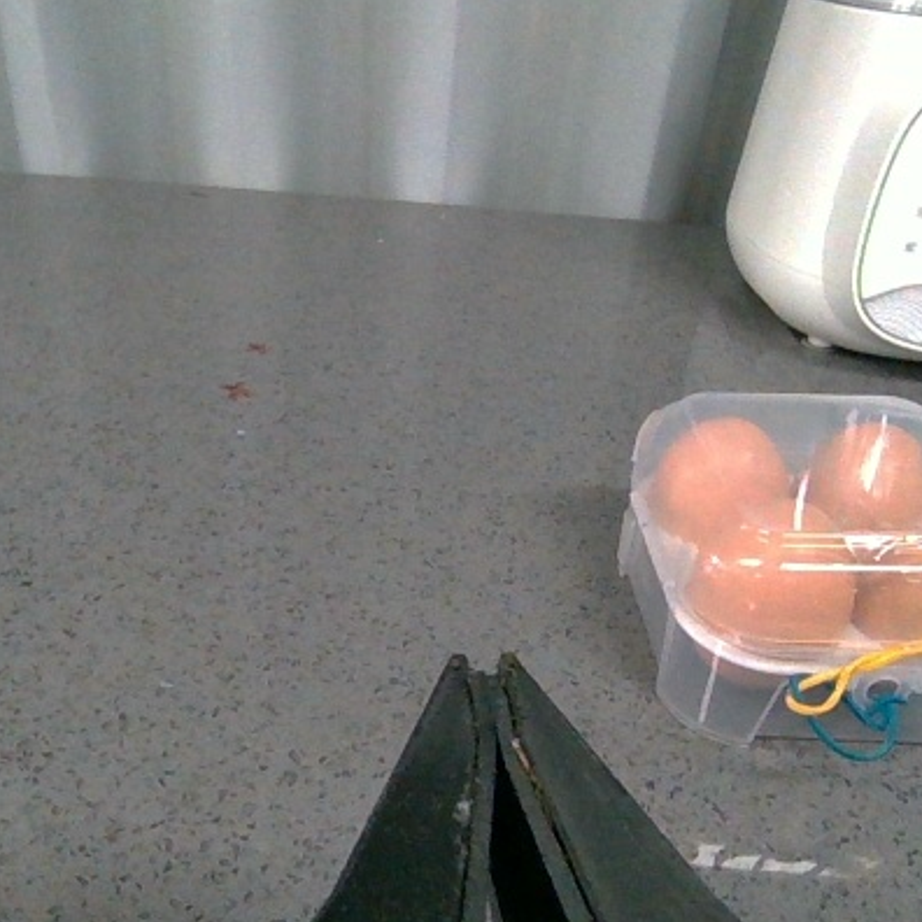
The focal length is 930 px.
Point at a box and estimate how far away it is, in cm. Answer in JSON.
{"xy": [809, 536], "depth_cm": 23.2}
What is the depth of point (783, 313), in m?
0.503
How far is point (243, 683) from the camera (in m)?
0.264
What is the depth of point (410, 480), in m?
0.362
